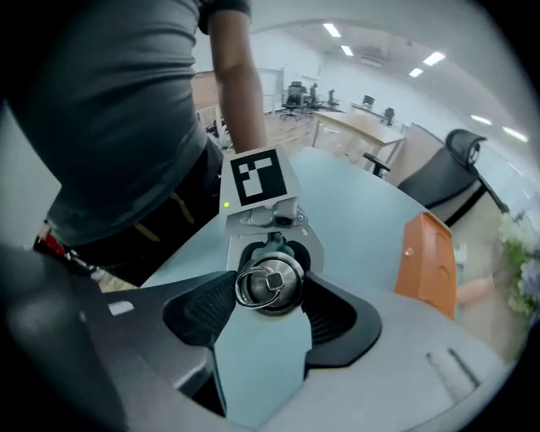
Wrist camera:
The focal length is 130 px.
lens-to-spot at (315,172) distance ... 399 millimeters.
the spot at (229,180) depth from viewpoint ... 126 millimeters.
the spot at (179,256) → the spot at (229,180) length ... 218 millimeters.
the spot at (276,129) vs the spot at (179,256) depth delta ... 2501 millimeters.
the spot at (202,228) z distance from camera ... 264 millimeters.
